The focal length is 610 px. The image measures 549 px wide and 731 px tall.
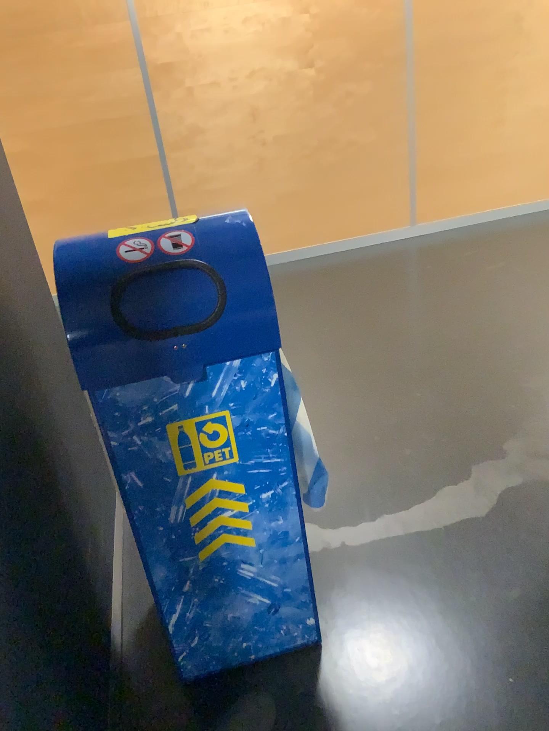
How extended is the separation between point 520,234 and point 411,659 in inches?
130

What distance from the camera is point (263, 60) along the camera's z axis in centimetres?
366

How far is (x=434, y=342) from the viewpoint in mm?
2895

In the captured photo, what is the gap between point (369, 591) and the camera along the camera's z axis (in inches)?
65.7

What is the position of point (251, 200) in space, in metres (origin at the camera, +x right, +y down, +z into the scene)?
(-0.14, -1.04, 4.02)

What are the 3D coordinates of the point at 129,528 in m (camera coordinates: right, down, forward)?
(-0.35, 0.42, 1.48)

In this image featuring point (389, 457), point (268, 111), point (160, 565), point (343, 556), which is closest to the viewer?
point (160, 565)

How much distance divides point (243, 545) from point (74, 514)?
39cm

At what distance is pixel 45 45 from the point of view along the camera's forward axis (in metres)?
3.39

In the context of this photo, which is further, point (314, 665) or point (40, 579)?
point (314, 665)

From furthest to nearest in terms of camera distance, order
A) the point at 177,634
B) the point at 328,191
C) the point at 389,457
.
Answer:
1. the point at 328,191
2. the point at 389,457
3. the point at 177,634

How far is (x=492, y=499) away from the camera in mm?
1915

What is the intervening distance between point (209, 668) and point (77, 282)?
3.32 feet

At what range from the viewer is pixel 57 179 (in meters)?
3.73

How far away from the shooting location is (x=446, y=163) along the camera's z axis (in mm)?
4184

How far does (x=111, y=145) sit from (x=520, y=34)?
8.88 ft

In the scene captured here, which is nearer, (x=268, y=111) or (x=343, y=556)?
(x=343, y=556)

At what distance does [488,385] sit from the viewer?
98.7 inches

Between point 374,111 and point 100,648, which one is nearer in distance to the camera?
point 100,648

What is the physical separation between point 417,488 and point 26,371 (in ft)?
4.30

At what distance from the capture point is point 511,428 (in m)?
2.23

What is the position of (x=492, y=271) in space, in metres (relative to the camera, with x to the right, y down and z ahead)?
(1.28, -0.51, 3.57)

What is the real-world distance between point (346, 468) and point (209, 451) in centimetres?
101
